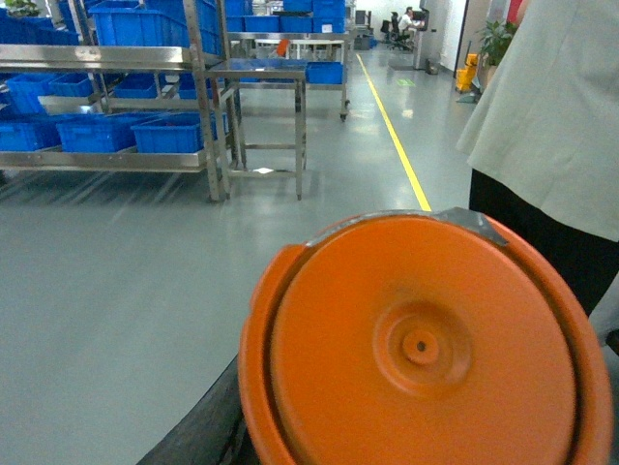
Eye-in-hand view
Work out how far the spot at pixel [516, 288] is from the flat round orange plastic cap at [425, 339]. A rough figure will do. 20mm
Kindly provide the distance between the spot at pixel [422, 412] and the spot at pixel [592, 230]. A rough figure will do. 683mm
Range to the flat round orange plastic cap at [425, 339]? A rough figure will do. 77mm
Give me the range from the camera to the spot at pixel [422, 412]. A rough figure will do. 72mm
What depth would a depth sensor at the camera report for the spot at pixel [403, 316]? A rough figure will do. 79mm
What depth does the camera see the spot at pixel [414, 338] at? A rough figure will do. 77mm
